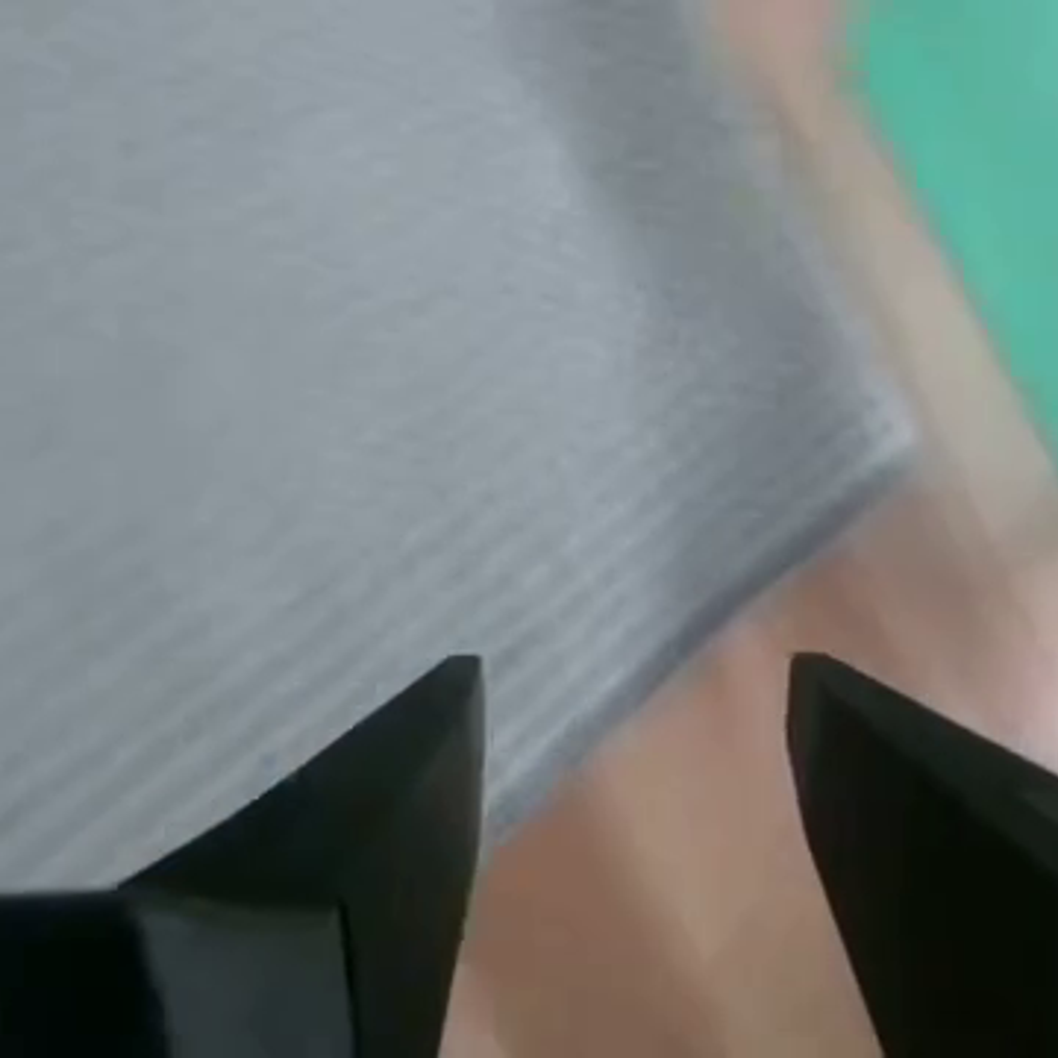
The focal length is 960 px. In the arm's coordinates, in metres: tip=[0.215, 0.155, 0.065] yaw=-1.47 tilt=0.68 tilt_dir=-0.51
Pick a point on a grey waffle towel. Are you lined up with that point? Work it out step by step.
Grey waffle towel: pixel (230, 354)
Spot straight below the gripper: (430, 696)
Error right in the image ≈ -0.040 m
Error up in the image ≈ 0.061 m
Image right, in the arm's axes = (cos(yaw), sin(yaw)) = (cos(-1.47), sin(-1.47)) = (0.101, -0.995)
Image up, in the arm's axes = (-sin(yaw), cos(yaw)) = (0.995, 0.101)
Move = error right * image right + error up * image up = -0.040 * (0.101, -0.995) + 0.061 * (0.995, 0.101) = (0.057, 0.046) m
Goal = tip + move = (0.215, 0.155) + (0.057, 0.046) = (0.272, 0.201) m
Distance to move = sqrt(0.057^2 + 0.046^2) = 0.073 m
Lined up (within 0.02 m)? 0.073 >= 0.02, so no
